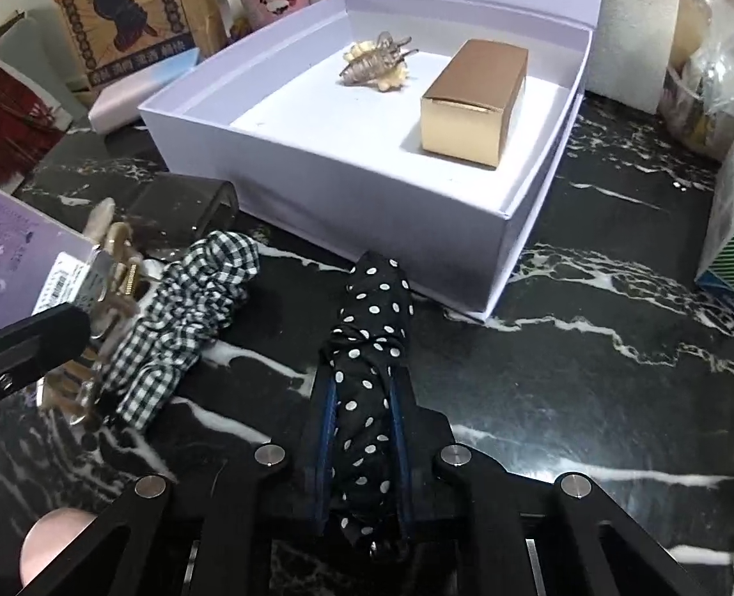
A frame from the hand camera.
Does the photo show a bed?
no
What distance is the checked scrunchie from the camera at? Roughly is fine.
15 centimetres
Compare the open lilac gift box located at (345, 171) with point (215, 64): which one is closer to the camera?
the open lilac gift box located at (345, 171)
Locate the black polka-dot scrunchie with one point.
(371, 343)
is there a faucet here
no
